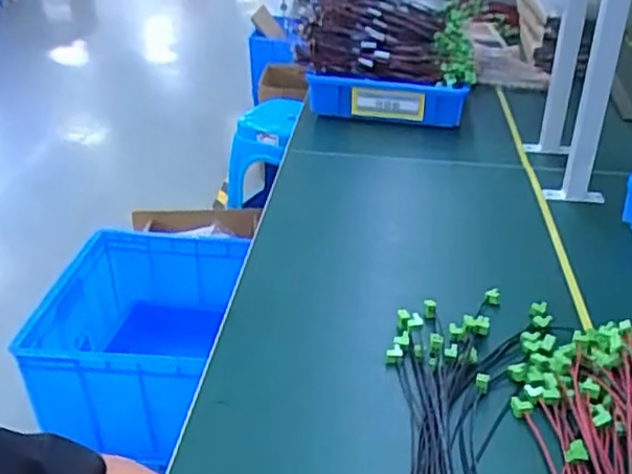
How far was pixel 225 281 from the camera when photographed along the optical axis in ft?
4.496

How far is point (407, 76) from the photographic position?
1.194 metres

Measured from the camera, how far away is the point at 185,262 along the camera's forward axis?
138.2 cm

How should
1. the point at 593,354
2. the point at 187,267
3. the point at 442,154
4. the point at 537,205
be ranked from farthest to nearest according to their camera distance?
the point at 187,267
the point at 442,154
the point at 537,205
the point at 593,354

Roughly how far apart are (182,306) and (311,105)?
0.486m

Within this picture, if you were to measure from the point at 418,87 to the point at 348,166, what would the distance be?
0.588 feet

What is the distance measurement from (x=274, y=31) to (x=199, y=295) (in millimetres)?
1079

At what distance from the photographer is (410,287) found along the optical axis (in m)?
1.080

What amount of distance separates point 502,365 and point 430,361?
7.7cm

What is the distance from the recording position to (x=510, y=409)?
0.617m

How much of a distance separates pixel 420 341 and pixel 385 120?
0.618 meters

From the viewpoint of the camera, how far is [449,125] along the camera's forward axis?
1.224 meters

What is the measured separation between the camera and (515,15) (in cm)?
174.8

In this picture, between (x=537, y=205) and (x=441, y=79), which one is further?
(x=441, y=79)

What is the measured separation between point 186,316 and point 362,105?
21.66 inches

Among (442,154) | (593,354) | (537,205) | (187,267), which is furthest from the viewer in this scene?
(187,267)

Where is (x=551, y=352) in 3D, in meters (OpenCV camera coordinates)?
(0.237, 0.115, 0.668)

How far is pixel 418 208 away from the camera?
1.138 m

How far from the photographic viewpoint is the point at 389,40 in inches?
46.45

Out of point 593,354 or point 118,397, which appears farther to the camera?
point 118,397

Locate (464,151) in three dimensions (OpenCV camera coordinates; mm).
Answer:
(246, -142, 1141)

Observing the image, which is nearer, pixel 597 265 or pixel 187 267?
pixel 597 265

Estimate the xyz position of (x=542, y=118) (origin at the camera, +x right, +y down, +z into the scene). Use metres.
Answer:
(0.517, -0.270, 1.556)
